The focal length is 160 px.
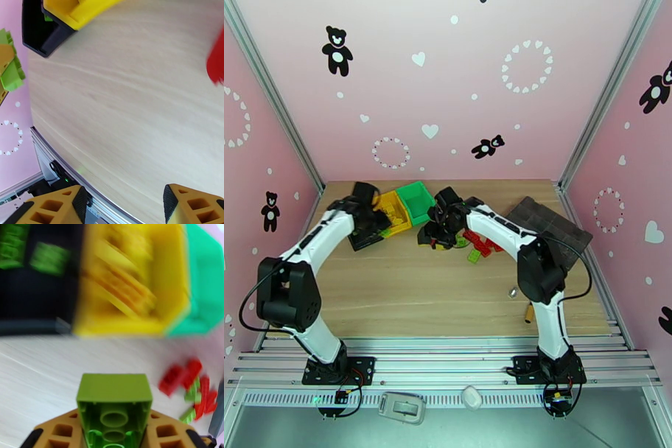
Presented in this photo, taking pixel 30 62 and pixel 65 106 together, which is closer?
pixel 65 106

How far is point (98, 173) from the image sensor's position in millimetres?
320

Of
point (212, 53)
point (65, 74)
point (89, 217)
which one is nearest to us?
point (212, 53)

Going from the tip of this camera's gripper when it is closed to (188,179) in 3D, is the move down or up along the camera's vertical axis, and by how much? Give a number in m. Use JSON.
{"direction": "down", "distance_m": 0.041}

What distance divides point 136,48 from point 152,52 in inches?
0.95

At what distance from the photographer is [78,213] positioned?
7.2cm

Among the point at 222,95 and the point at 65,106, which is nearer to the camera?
the point at 222,95

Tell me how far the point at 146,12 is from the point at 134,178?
0.831ft

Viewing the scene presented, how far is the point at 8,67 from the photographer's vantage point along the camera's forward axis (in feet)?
0.39

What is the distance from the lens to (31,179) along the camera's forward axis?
0.67m

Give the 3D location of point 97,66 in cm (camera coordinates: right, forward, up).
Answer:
(-2.3, 23.4, 7.0)

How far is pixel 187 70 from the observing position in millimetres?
146

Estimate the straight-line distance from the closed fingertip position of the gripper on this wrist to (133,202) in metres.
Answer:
0.23

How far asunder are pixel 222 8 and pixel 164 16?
69 mm

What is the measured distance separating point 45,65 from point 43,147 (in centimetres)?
32.8

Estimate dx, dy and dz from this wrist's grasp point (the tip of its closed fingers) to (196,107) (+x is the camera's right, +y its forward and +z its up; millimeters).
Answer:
(82, 61, 56)

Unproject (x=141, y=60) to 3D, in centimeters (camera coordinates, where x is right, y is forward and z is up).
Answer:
(3.5, 18.0, 6.3)

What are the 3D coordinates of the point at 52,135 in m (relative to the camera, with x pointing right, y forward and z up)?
(-0.181, 0.439, -0.070)

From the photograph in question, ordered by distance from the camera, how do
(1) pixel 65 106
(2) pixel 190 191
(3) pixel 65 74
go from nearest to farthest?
(2) pixel 190 191 → (3) pixel 65 74 → (1) pixel 65 106

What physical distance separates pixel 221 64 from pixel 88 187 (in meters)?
0.41

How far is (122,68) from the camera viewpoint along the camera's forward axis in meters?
0.20

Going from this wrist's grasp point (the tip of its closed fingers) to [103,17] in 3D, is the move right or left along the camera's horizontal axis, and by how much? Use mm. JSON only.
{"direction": "left", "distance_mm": 24}

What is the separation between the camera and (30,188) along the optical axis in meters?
0.36

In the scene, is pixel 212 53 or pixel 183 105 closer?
pixel 212 53

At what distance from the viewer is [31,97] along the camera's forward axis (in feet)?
1.60

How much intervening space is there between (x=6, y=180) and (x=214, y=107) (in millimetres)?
840

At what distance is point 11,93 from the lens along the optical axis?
494 millimetres
